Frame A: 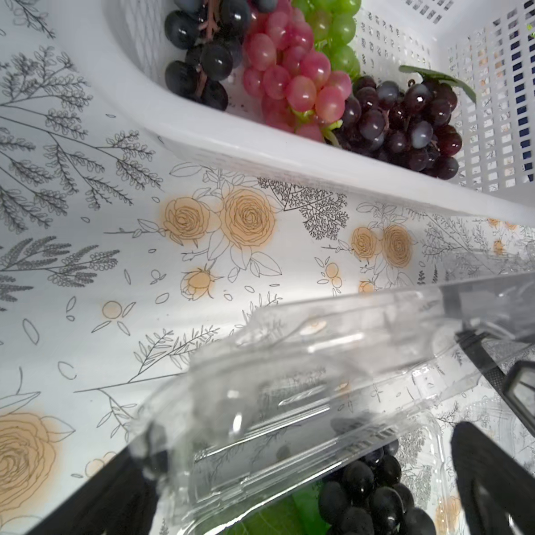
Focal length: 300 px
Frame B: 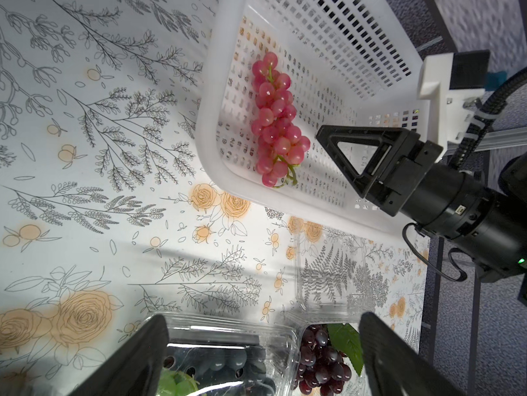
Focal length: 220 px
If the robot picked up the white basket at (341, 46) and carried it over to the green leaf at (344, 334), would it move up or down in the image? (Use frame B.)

down

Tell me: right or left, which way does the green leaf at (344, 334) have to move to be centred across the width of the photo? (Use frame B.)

left

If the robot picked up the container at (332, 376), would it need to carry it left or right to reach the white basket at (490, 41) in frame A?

right

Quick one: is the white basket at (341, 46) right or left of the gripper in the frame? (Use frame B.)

right

